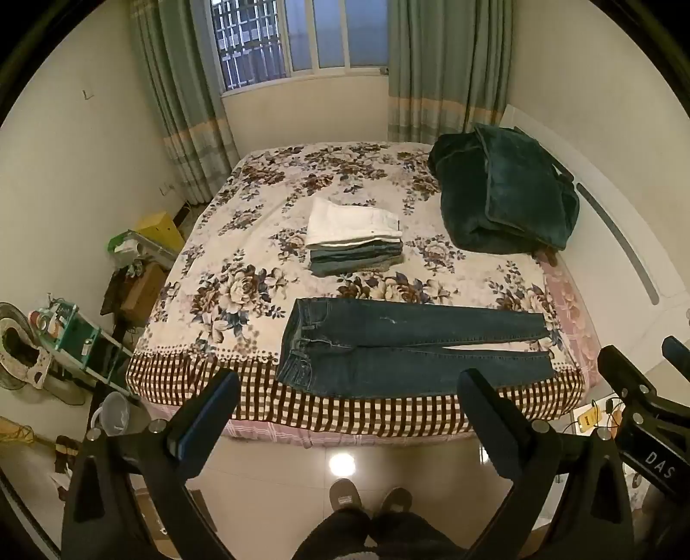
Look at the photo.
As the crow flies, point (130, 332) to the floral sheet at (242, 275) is 1.2 metres.
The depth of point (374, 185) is 1.3 metres.
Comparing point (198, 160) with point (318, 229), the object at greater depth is point (198, 160).
